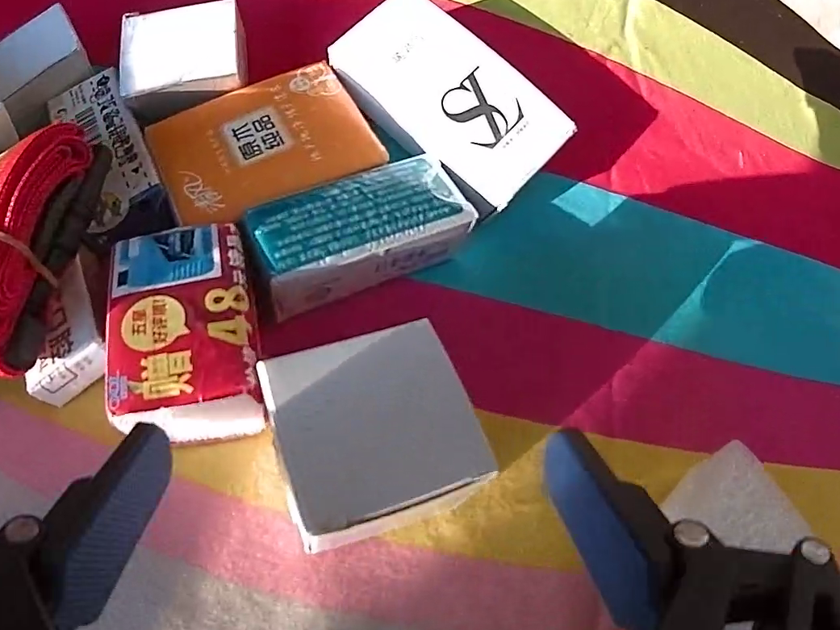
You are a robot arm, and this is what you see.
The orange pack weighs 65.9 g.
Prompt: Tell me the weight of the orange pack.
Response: The orange pack weighs 65.9 g.

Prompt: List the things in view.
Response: There are several white boxes, an orange pack, a teal pack, a red pack, a bundled red strap, a blue-and-white pack and two gripper fingers on a striped cloth.

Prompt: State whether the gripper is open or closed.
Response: Open

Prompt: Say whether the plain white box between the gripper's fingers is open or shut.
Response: Shut

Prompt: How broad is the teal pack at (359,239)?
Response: About 34 millimeters.

